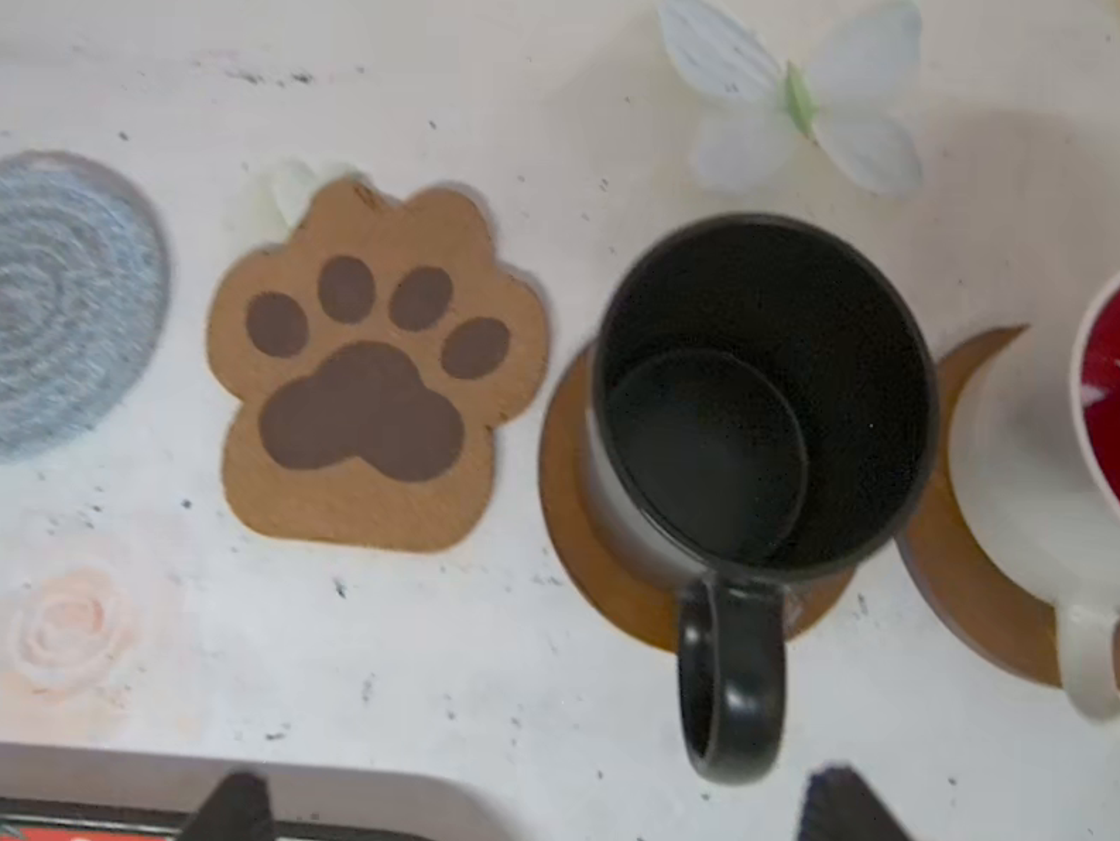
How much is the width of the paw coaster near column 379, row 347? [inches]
Just about 4.5 in.

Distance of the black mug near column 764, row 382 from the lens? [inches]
I'd estimate 12.3 in.

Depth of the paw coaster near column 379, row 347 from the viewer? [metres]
Depth: 0.329 m.

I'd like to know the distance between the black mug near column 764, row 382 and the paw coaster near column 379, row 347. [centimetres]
~13.1 cm

